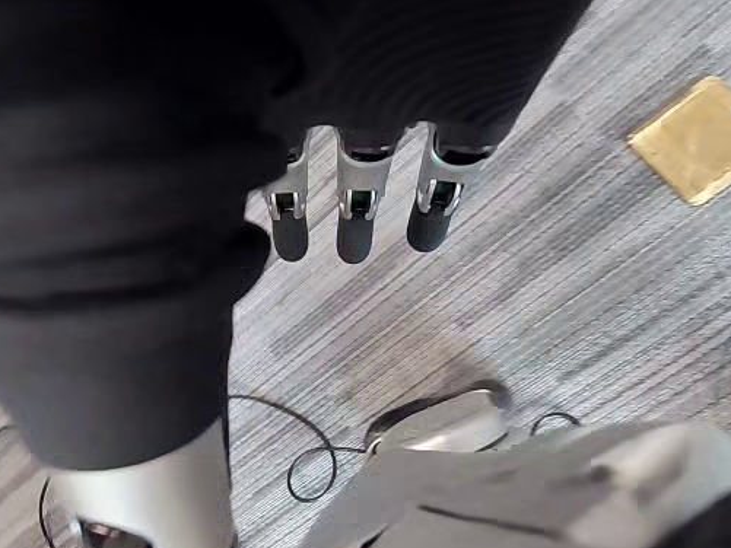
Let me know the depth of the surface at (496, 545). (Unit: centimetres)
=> Its depth is about 8.5 centimetres.
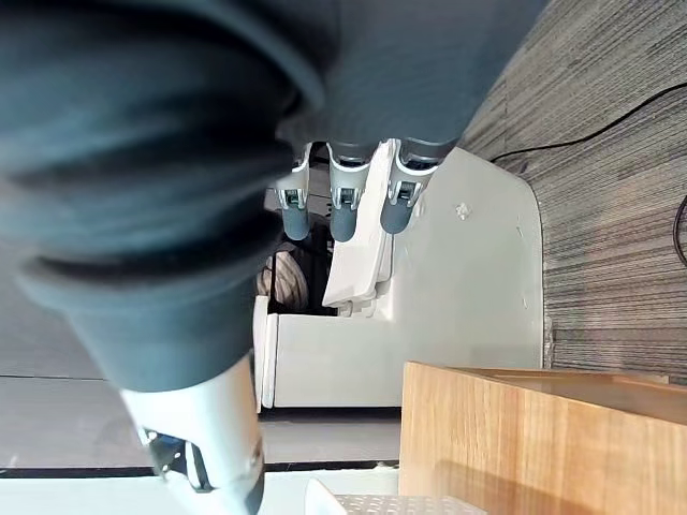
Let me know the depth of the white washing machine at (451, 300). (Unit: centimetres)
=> Its depth is about 64.6 centimetres.
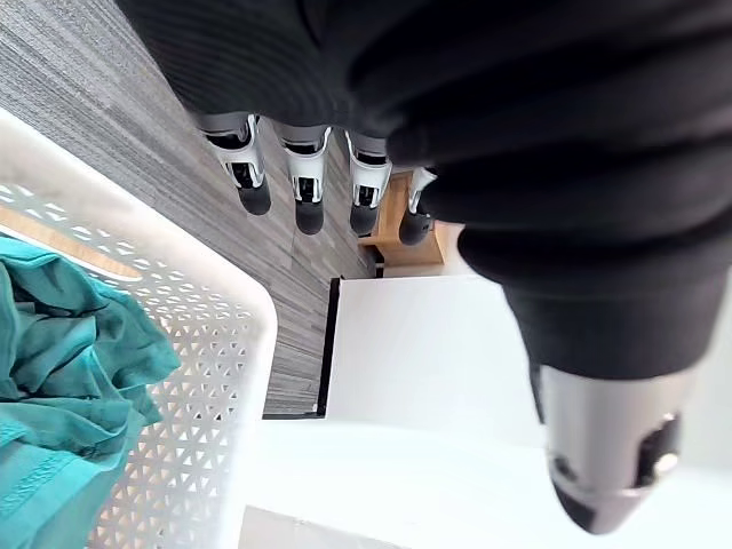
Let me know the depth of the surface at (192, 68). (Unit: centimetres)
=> Its depth is about 6.9 centimetres.
